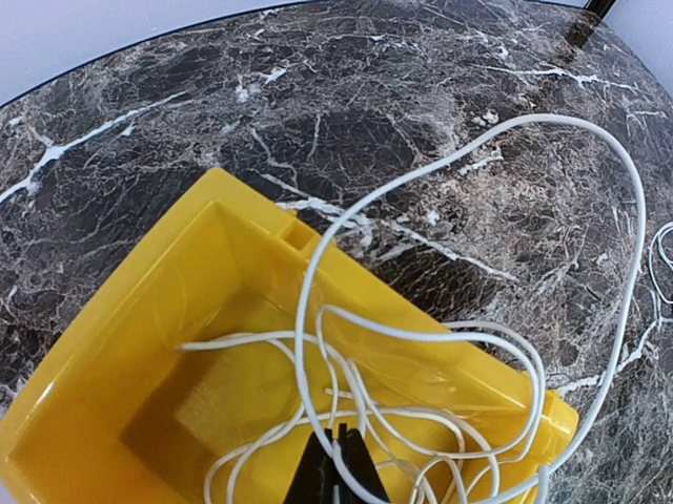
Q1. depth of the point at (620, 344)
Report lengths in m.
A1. about 0.181 meters

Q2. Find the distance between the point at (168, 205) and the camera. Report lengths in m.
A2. about 0.181 meters

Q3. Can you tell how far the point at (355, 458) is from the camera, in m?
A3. about 0.075 meters

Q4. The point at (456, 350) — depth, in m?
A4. about 0.092 meters

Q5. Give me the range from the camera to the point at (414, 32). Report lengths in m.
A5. about 0.265 meters

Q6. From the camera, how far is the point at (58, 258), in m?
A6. about 0.162 meters

